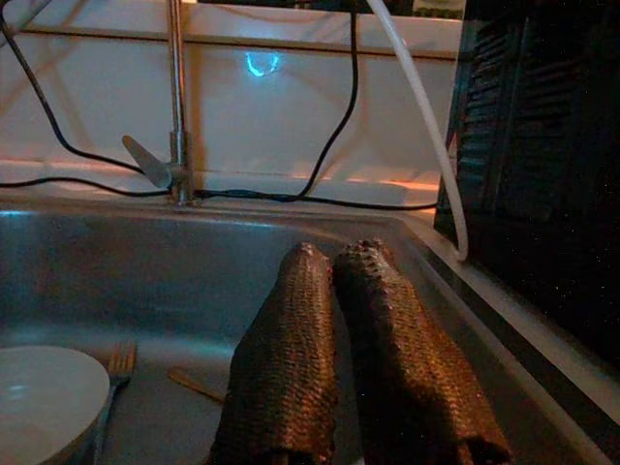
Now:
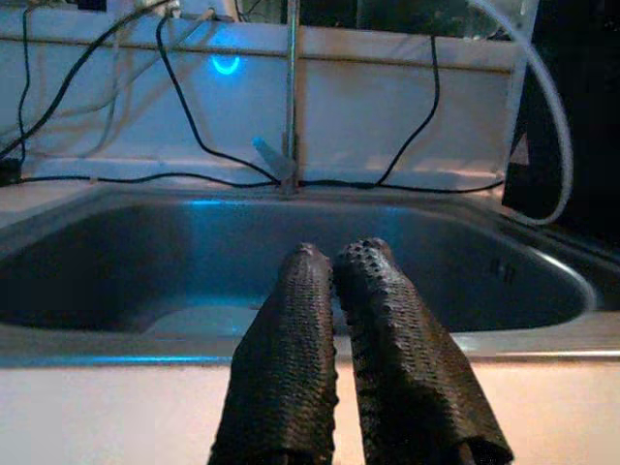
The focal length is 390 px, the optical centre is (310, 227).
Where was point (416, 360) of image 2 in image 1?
on the gripper
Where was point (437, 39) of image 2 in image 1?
[361, 17]
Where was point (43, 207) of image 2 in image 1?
out of view
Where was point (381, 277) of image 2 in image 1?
on the gripper
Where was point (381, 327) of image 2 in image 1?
on the gripper
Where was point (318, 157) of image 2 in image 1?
[224, 162]
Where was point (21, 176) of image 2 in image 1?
out of view
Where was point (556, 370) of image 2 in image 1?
out of view
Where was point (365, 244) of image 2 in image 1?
on the gripper
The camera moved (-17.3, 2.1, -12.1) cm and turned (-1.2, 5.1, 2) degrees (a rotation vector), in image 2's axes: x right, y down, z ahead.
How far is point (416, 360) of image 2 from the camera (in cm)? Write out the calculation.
Match in image 1: it moves with the camera, so can't triangulate
Depth by eye ≈ 6.1 cm
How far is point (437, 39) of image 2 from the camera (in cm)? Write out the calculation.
Match in image 1: (361, 17)
Lens distortion: small
Corrected for the turn = (361, 17) rotated by (1.2, -5.1, -2) degrees = (319, 7)
Disparity in x = 319 - 437 = -118 px
Pixels from centre = 319 - 310 = 9 px
Depth = (focal length × move right - pixels from centre × move ahead) / disparity = (390 × (-17.3) - 9 × (-12.1)) / (-118) = (-6747 - (-108.9)) / (-118) = -6638.1 / (-118) = 56.3 cm
